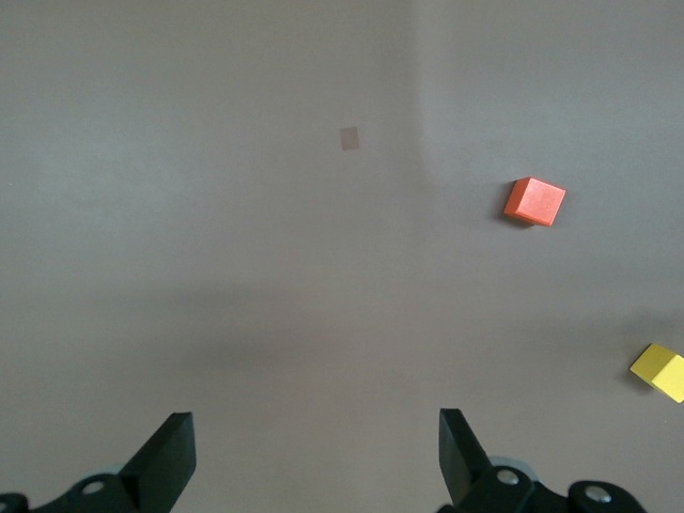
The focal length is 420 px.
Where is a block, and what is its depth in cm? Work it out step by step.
Position in the image: (535, 200)
Edges: (512, 192), (557, 210)
Size in pixels = sqrt((557 - 512)^2 + (210 - 192)^2) = 48 px
True size: about 6.0 cm
Distance from the camera = focal length * true size / size in pixels = 420 * 6.0 / 48 = 52.5 cm
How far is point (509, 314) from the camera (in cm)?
58.6
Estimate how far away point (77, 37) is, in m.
0.560
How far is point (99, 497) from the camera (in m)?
0.099
